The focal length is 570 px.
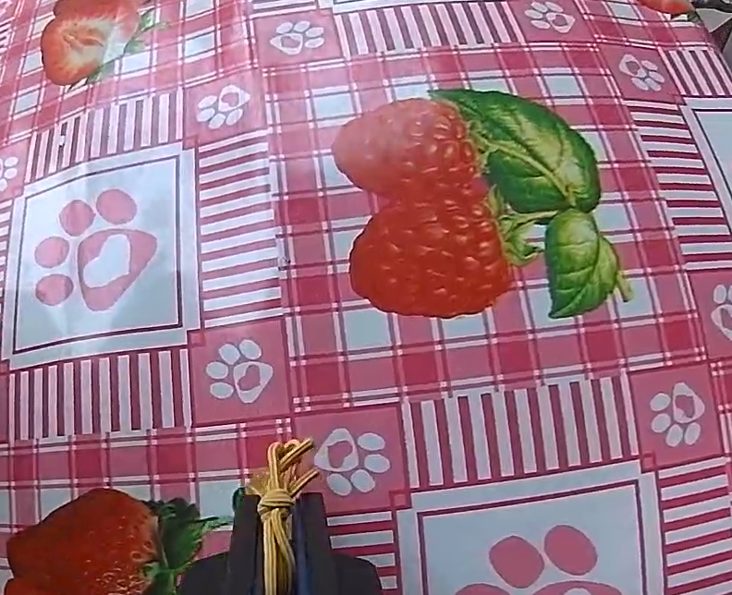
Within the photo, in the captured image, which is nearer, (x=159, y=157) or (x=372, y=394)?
(x=372, y=394)

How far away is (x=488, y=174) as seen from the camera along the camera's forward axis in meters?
0.176

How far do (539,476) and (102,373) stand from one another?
0.439 ft

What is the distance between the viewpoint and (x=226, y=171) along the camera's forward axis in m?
0.183

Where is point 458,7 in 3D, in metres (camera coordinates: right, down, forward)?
(0.040, -0.114, 0.201)

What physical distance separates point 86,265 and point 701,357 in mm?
200

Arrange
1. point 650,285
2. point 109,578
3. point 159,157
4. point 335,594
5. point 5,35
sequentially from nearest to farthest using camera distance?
1. point 335,594
2. point 109,578
3. point 650,285
4. point 159,157
5. point 5,35

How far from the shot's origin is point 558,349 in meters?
0.158

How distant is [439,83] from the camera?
18.9cm

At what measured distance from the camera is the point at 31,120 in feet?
0.660

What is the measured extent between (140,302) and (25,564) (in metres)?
0.095

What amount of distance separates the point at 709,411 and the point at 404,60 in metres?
0.153

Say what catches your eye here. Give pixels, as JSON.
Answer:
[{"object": "yellow cord", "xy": [277, 526]}]

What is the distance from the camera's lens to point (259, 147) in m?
0.183

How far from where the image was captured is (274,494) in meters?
0.121

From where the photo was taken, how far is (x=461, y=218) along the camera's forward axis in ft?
0.564

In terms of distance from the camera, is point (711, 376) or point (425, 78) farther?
point (425, 78)

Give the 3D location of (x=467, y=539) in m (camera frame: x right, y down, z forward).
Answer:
(0.029, 0.064, 0.143)
